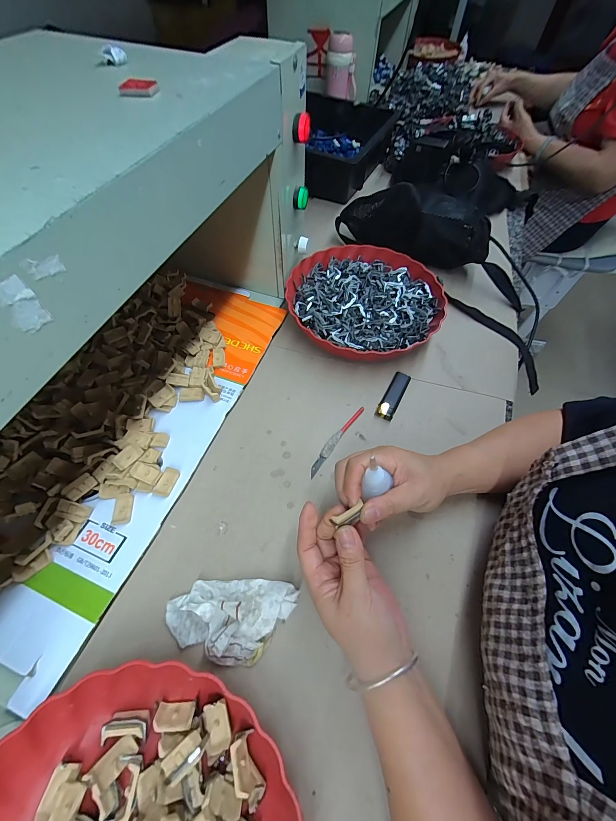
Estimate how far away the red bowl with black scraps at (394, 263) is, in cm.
50.6
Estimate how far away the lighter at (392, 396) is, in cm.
43.7
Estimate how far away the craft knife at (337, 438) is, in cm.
40.3
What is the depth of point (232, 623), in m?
0.275
